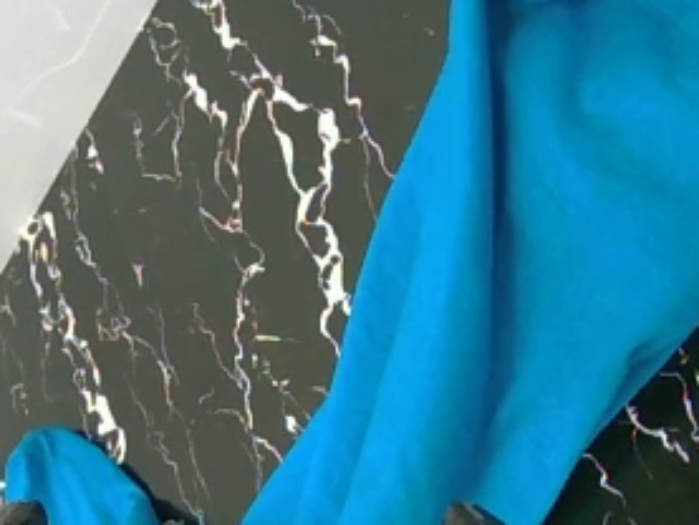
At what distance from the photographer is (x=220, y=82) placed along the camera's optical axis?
522mm

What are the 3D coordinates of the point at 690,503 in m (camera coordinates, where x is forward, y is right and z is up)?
(0.294, 0.100, -0.071)

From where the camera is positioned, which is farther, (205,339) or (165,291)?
(165,291)

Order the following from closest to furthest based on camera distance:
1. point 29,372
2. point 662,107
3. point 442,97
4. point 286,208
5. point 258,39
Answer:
point 662,107
point 442,97
point 286,208
point 258,39
point 29,372

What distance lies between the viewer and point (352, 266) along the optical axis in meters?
0.423

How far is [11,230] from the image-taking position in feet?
2.196

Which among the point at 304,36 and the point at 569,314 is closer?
the point at 569,314

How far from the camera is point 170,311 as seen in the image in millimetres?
520

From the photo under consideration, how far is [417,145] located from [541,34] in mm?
61

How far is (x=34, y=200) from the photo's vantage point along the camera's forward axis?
659 millimetres

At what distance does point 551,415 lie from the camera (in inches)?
12.27

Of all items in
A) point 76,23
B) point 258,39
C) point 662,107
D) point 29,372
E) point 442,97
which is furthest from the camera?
point 29,372

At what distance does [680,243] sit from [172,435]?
29.3 cm

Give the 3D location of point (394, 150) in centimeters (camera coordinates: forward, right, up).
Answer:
(41.7, 1.8, 4.5)

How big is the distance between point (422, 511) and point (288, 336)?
0.467 ft

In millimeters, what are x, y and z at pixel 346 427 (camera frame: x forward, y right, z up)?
(368, -1, -62)

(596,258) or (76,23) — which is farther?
(76,23)

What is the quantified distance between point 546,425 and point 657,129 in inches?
3.66

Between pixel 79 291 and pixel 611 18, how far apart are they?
1.254ft

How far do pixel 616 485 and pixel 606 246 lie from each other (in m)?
0.076

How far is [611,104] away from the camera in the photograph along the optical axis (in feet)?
1.021

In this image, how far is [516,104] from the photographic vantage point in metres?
0.323

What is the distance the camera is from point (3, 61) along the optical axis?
0.575m
